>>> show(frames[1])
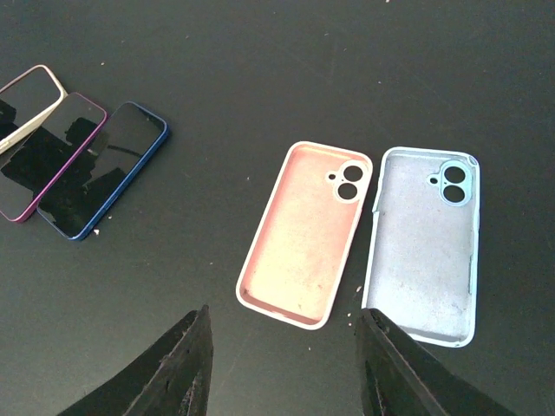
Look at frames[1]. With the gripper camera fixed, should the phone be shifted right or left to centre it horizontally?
Right.
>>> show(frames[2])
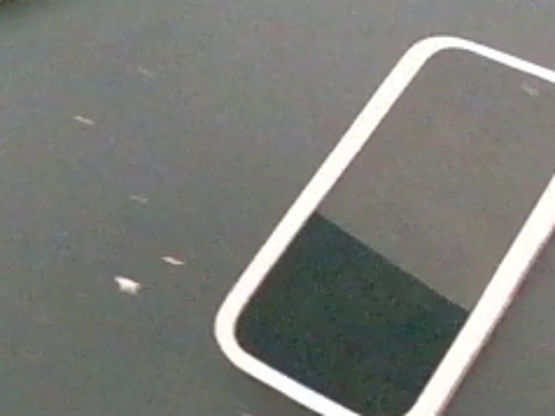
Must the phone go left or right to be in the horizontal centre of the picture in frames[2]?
Left.
